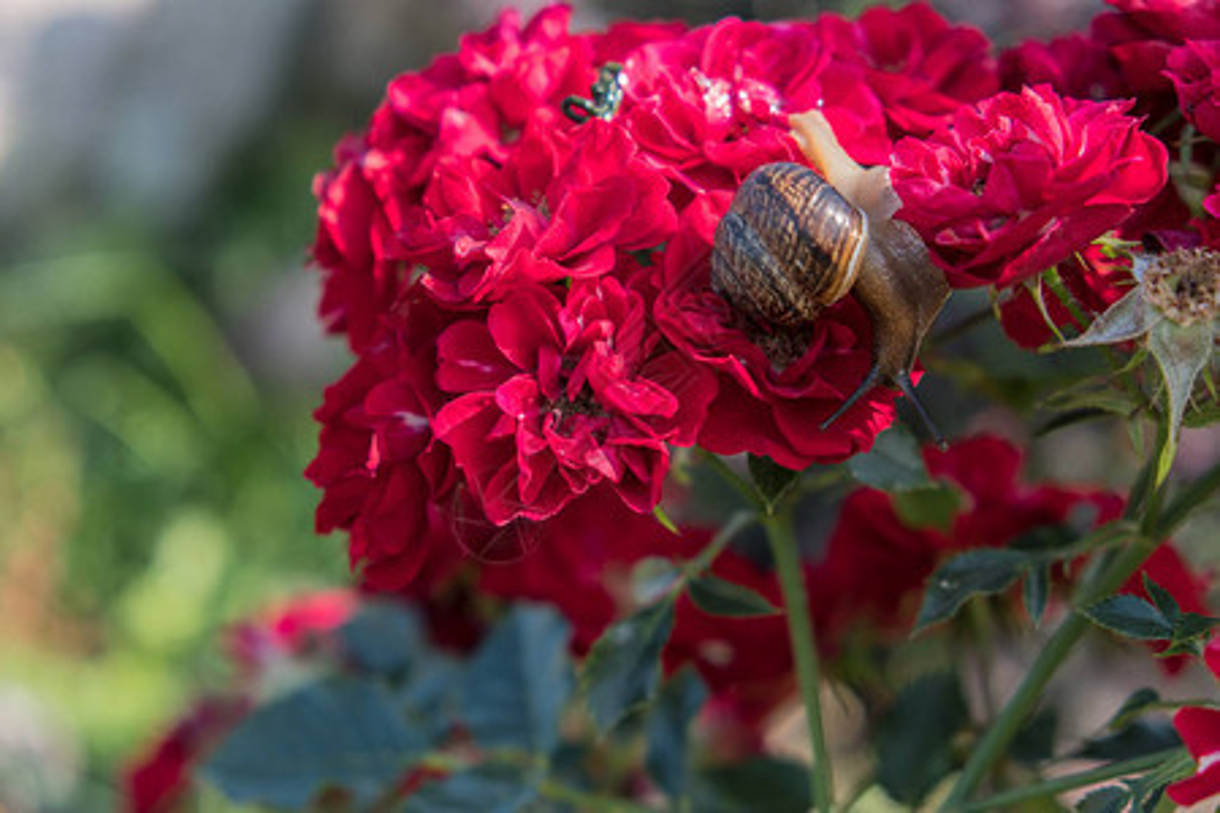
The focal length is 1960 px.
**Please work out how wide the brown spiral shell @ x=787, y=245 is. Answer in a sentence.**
I'd put it at 2.5 cm.

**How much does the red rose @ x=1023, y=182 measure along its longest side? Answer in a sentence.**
I'd guess 4.4 cm.

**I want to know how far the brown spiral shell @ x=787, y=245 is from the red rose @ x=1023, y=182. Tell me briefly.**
Approximately 4.0 cm.

